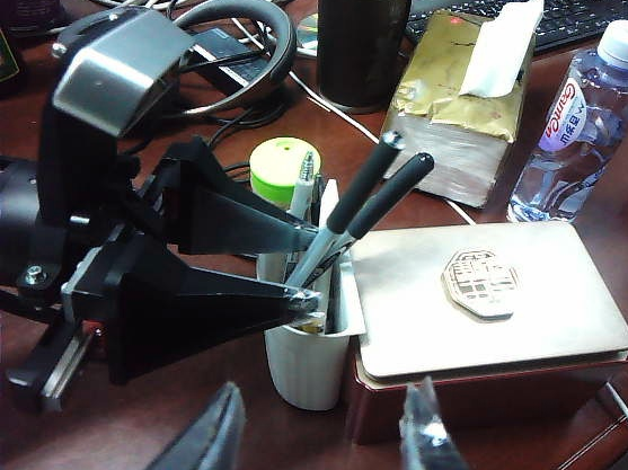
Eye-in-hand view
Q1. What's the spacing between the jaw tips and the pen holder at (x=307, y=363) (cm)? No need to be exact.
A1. 19 centimetres

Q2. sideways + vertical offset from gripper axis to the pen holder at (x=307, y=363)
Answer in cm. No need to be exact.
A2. left by 3 centimetres, down by 14 centimetres

